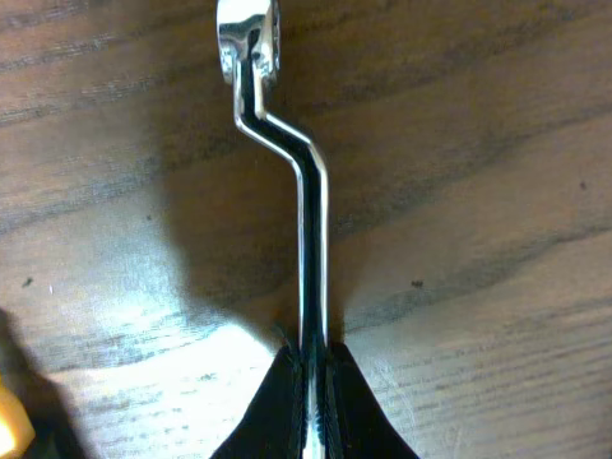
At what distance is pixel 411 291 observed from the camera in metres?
0.091

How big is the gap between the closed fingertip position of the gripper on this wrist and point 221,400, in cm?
2.3

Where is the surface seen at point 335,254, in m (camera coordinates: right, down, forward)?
(0.006, 0.005, 0.087)

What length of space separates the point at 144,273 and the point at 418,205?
0.059m

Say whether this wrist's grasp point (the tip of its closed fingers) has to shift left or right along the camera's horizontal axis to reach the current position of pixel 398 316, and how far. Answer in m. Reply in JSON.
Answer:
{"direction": "right", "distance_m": 0.021}

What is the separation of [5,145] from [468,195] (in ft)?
0.292

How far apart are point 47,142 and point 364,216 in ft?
0.201

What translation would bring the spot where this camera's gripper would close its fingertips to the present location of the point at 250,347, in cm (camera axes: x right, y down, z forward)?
(-1.3, -0.7, 0.1)

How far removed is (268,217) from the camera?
0.083 m

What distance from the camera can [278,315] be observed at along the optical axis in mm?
92

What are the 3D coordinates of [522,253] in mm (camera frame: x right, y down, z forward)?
(47, 5, 89)

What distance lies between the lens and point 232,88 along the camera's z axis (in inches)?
2.89

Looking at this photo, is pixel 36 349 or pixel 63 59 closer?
pixel 63 59

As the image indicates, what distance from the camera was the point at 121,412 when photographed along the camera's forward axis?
4.01 inches

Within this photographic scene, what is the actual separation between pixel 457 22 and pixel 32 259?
0.307 feet

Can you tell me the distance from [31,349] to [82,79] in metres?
0.062

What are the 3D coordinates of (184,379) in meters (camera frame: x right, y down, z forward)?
(-0.029, 0.036, 0.098)

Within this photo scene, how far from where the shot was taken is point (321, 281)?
0.089m

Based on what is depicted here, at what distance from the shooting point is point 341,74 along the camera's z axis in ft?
0.240

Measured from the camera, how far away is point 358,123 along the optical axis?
0.252 feet

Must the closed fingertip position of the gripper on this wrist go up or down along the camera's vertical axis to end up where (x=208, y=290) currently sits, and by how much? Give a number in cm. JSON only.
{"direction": "up", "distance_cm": 2.1}

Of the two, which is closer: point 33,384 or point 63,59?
point 63,59

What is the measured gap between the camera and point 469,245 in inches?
3.44
